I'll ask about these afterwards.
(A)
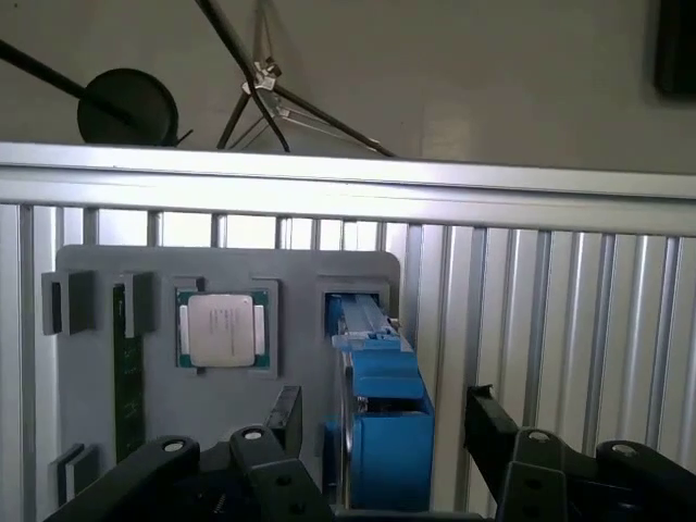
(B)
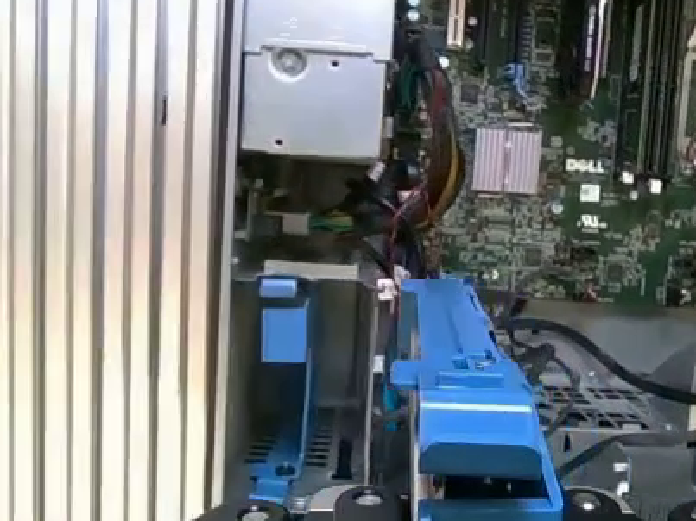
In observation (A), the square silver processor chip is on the left.
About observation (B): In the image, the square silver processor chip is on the right.
